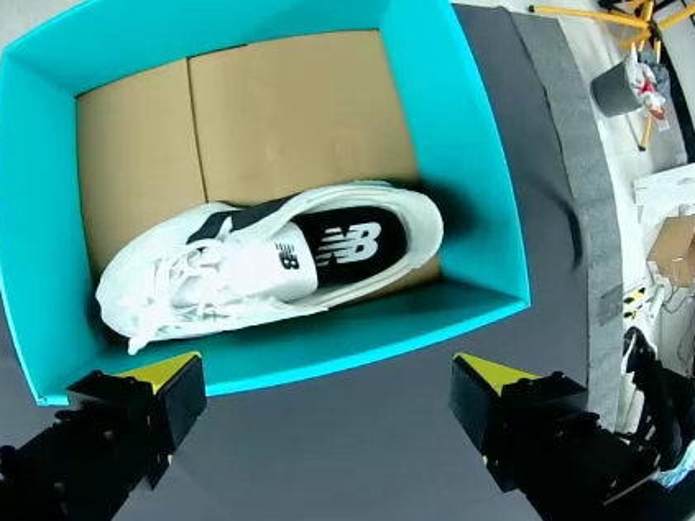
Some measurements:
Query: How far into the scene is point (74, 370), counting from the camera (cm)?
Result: roughly 22.0 cm
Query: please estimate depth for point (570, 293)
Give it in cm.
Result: roughly 38.4 cm
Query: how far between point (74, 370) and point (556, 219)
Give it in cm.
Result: roughly 53.8 cm
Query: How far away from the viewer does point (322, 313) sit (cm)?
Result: roughly 31.7 cm
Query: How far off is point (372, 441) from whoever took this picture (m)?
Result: roughly 0.351 m
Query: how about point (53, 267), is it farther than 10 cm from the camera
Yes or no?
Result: yes
